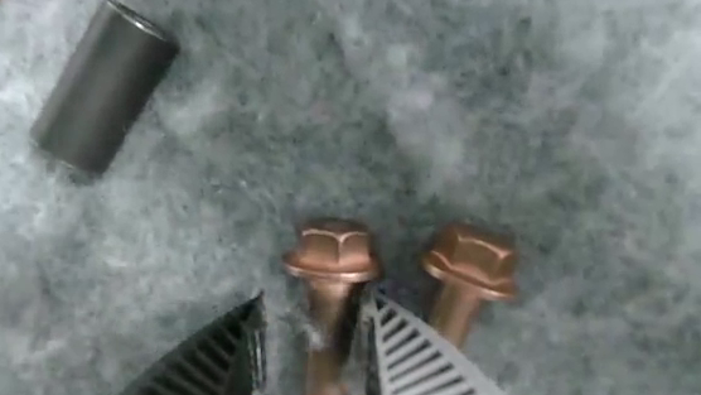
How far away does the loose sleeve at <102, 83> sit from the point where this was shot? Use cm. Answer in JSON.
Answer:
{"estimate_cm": 11.7}
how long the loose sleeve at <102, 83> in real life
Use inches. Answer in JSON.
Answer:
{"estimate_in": 1.4}
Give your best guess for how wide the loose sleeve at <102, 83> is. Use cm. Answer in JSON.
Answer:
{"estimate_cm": 1.8}
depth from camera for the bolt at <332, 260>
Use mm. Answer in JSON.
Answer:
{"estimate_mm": 112}
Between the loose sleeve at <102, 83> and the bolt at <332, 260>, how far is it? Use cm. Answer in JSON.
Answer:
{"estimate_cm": 5.9}
